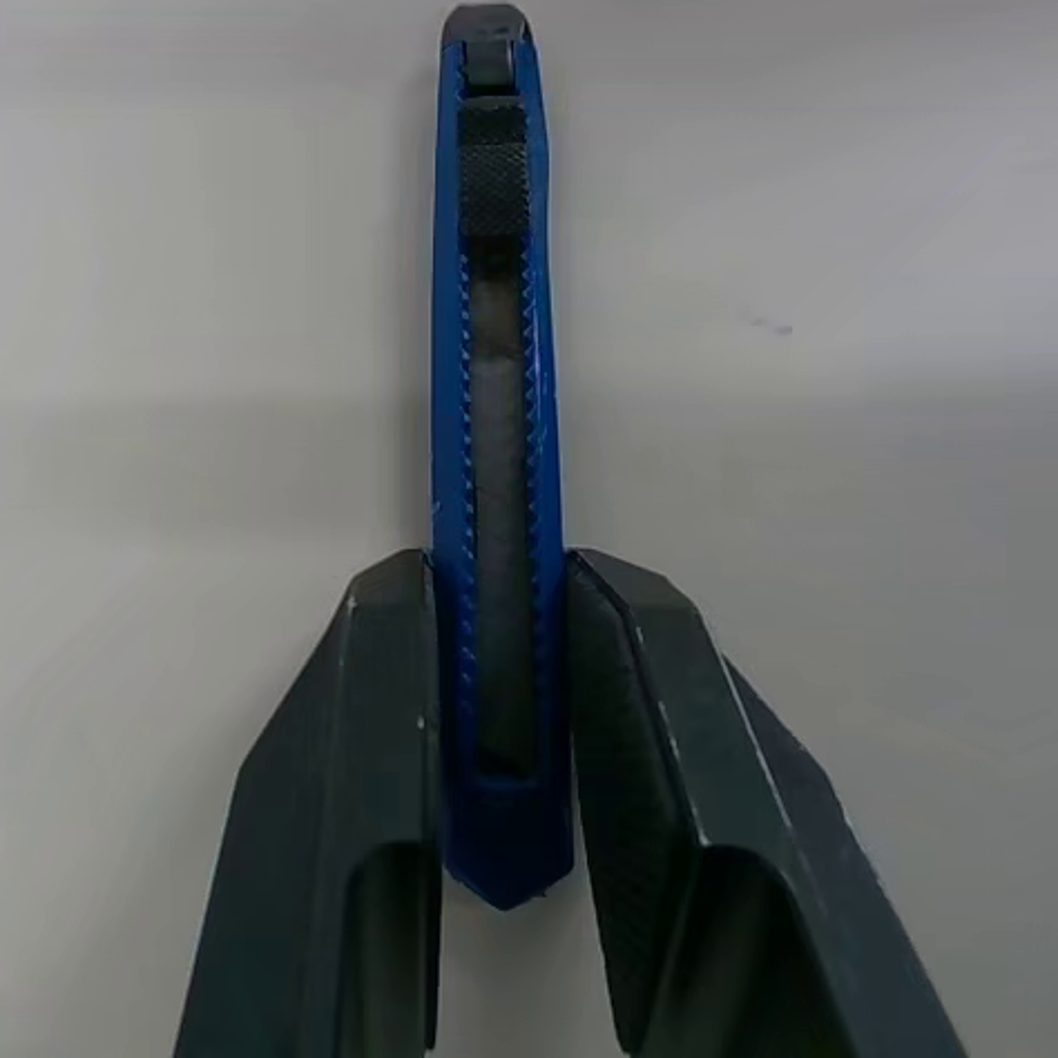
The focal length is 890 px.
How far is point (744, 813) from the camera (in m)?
0.061
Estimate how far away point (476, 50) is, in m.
0.114
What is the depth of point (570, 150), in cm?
11.5
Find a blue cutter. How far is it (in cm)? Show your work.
Pixel: (498, 436)
Edge pixels: (431, 459), (558, 455)
Size in the image = sqrt((558 - 431)^2 + (459 - 455)^2) = 127 px
Physical size: about 1.4 cm
Depth = focal length * physical size / size in the image = 890 * 1.4 / 127 = 9.8 cm
